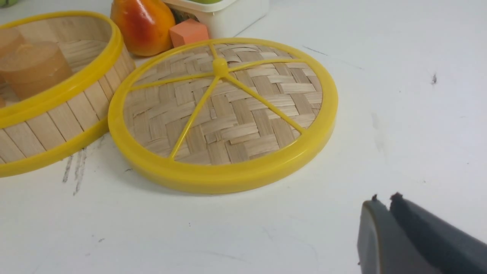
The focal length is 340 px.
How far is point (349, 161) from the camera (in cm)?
28.9
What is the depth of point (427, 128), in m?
0.302
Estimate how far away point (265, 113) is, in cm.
29.7
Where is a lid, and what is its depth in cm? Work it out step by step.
Position in the image: (225, 113)
Opposite edges: (111, 134), (338, 96)
Apparent span = √((338 − 111)² + (134 − 96)²) = 230 px
Physical span ≈ 20.9 cm
Depth = focal length × physical span ÷ apparent span = 340 × 20.9 ÷ 230 = 30.9 cm
